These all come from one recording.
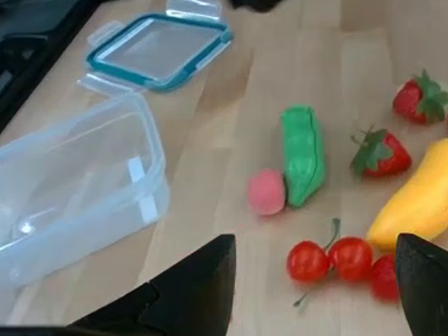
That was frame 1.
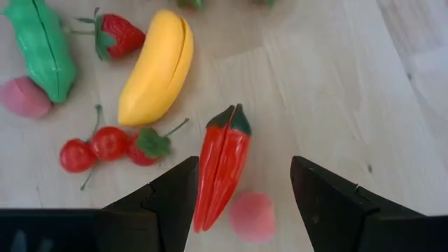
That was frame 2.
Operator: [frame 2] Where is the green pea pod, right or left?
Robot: left
